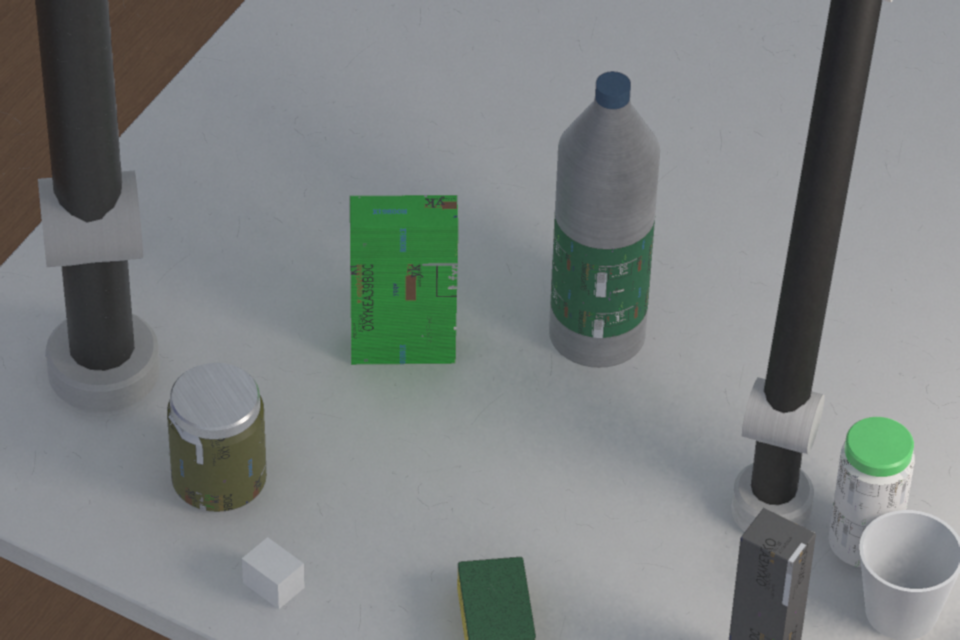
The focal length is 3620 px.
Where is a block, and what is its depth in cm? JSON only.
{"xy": [273, 573], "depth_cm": 303.8}
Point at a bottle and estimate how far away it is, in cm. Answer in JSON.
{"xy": [603, 229], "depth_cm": 311.2}
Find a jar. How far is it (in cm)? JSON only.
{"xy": [216, 437], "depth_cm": 304.9}
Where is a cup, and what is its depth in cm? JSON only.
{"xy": [907, 571], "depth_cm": 307.2}
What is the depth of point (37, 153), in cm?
466.9
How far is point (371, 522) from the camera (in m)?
3.12
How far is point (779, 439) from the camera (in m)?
3.02
